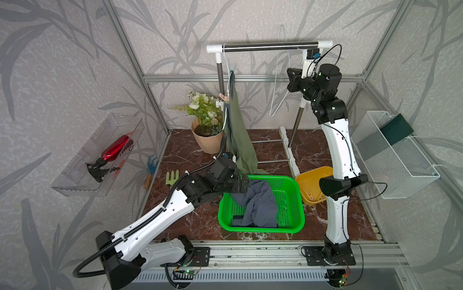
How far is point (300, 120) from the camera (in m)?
0.896
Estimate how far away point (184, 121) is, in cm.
121.2
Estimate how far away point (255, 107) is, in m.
1.140
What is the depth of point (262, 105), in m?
1.134
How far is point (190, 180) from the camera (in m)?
0.491
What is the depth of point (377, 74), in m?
0.901
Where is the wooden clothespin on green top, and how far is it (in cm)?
(224, 98), 62.6 cm
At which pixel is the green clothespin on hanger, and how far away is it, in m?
(234, 69), 0.841 m
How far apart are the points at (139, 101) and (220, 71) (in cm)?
57.1
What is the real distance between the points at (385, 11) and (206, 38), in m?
0.786
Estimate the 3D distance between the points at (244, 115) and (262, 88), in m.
0.218
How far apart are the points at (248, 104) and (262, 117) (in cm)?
14.5
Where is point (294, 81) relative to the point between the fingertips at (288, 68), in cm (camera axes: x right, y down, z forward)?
0.1, 7.7, -7.9
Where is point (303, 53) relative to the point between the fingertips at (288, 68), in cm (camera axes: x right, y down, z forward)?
2.6, -0.4, -10.8
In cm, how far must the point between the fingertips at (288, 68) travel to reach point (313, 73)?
13.0
